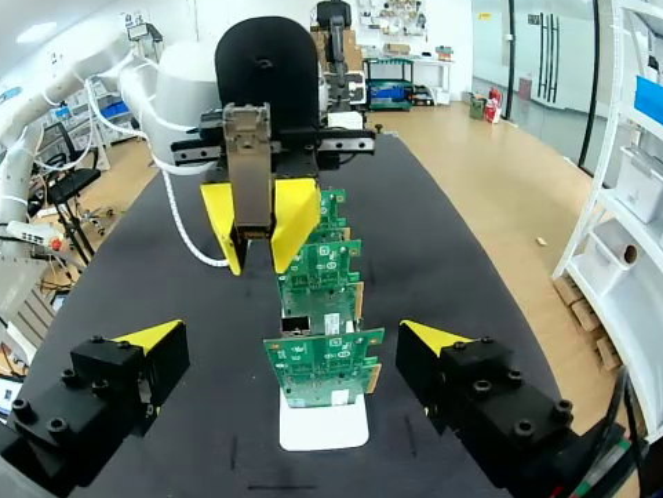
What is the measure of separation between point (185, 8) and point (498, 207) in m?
4.11

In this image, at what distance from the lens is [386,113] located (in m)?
3.35

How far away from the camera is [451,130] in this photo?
9.526ft

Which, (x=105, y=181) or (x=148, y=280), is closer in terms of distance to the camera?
(x=148, y=280)

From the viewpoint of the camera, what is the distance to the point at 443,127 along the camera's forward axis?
2.95 metres

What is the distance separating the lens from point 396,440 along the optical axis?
220 millimetres

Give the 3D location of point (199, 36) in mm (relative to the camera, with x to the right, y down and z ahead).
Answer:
(-1618, -2665, 2659)

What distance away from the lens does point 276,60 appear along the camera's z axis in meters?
0.15

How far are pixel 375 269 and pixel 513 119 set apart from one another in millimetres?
4330

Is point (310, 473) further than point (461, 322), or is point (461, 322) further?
point (461, 322)

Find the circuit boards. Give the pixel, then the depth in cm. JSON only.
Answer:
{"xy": [324, 366], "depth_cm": 17.0}

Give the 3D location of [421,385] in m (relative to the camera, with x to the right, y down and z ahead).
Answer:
(0.031, 0.046, 0.088)

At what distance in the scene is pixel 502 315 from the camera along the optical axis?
12.39 inches

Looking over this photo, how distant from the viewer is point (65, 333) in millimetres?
284

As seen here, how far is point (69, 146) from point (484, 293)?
2.70m

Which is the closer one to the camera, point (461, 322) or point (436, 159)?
point (461, 322)

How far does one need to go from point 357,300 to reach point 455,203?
5.891ft

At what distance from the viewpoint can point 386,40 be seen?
3.11 metres
